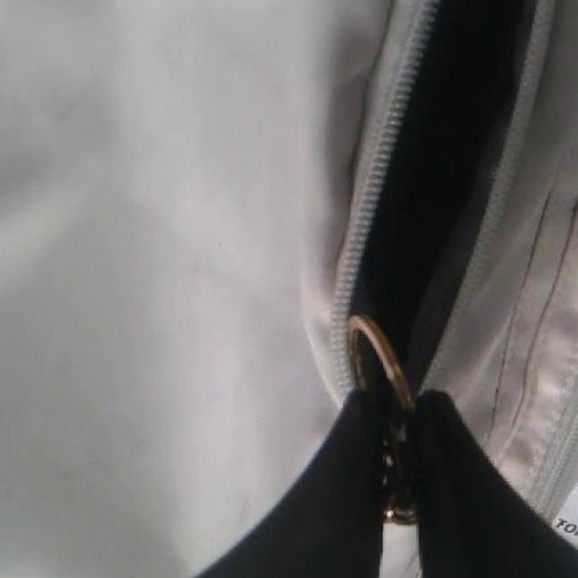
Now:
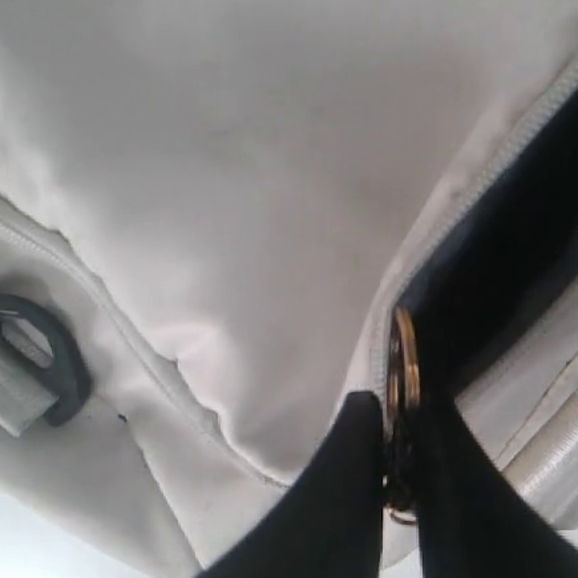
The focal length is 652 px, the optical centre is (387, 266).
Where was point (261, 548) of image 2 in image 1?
on the gripper
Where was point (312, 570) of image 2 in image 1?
on the gripper
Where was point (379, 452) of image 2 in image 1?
on the gripper
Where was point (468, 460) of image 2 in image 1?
on the gripper
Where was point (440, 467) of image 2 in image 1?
on the gripper
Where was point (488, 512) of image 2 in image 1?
on the gripper
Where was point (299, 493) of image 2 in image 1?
on the gripper
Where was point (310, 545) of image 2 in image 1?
on the gripper
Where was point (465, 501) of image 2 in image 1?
on the gripper
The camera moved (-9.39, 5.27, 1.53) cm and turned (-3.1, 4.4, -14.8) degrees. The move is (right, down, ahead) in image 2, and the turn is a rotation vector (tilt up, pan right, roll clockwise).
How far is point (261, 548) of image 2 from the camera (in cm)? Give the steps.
Same point in image 1: it moves with the camera, so can't triangulate
Depth ≈ 7.0 cm
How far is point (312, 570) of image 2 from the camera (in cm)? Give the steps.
Same point in image 1: it moves with the camera, so can't triangulate
Depth ≈ 6.6 cm
